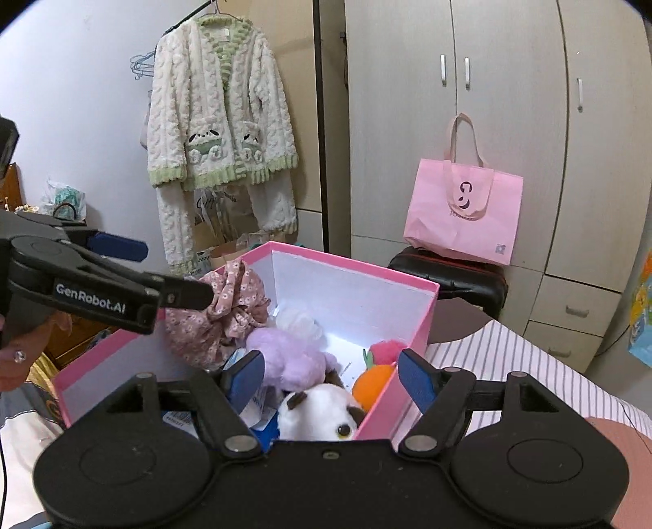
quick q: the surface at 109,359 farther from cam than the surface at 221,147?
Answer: no
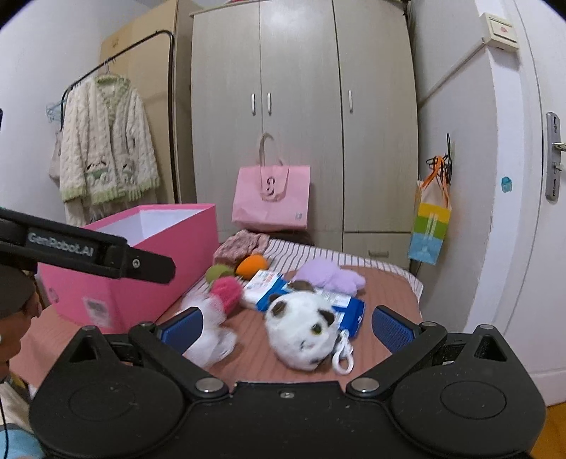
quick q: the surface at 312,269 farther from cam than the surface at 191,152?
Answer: no
